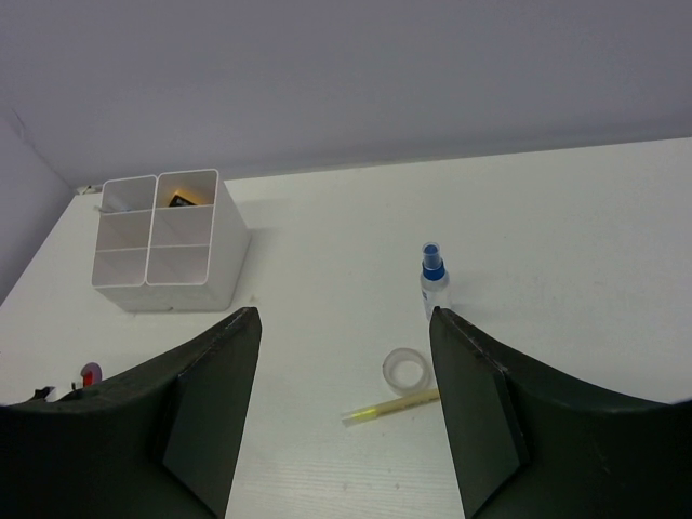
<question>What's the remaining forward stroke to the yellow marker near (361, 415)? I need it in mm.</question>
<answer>93 mm</answer>
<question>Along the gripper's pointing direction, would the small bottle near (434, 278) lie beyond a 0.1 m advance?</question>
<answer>yes</answer>
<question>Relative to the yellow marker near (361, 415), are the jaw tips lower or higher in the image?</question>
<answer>higher</answer>
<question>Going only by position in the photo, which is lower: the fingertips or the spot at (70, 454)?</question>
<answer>the spot at (70, 454)</answer>
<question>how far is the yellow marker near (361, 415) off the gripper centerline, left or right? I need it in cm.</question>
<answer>right 2.1 cm</answer>
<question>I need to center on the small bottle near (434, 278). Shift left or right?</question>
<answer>right</answer>
